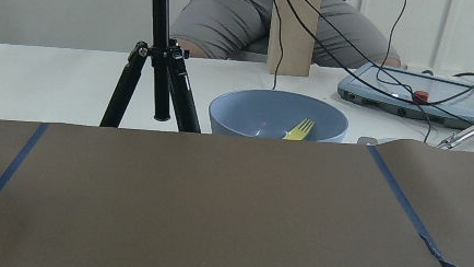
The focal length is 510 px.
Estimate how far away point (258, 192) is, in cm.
51.5
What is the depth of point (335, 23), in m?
1.399
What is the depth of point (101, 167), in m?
0.531
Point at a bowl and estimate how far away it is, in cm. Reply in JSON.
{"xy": [265, 114], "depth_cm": 78.9}
